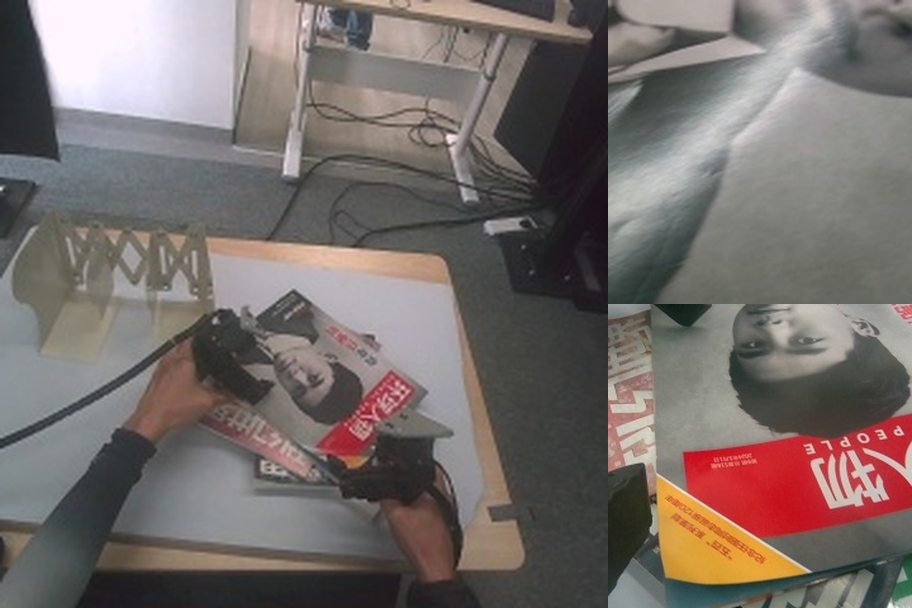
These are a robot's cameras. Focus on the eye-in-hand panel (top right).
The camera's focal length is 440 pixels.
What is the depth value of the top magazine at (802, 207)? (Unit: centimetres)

9 centimetres from the camera.

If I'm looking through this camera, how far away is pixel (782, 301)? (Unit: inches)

It's about 3 inches away.

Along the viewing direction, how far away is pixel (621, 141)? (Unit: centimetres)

Around 9 centimetres.

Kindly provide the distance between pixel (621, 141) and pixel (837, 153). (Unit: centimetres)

My estimate is 5 centimetres.

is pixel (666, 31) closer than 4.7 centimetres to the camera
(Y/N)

N

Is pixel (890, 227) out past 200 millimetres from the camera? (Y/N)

N

